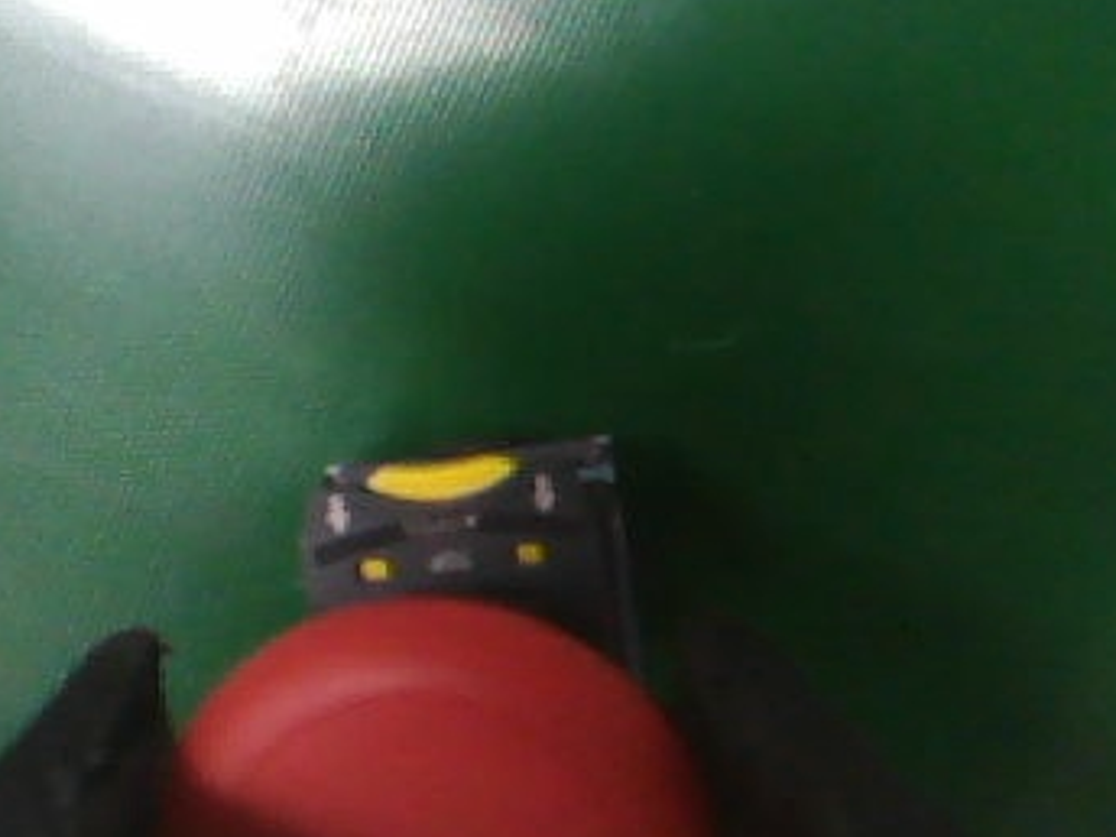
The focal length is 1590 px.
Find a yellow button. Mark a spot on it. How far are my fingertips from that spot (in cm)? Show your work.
Where the fingertips would meet: at (461, 757), depth ≈ 11.7 cm
Yellow button: at (420, 478), depth ≈ 11.8 cm
Forward = object depth - fingertip depth = 11.8 - 11.7 = 0.1 cm
Right of the fingertips ≈ -0.3 cm
Down from the fingertips ≈ -2.0 cm
Straight-line distance = √(forward² + right² + down²) = √(0.1² + (-0.3)² + (-2.0)²) = 2.0 cm
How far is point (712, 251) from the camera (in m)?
0.180
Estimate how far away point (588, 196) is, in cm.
17.9
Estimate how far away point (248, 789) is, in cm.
9.6
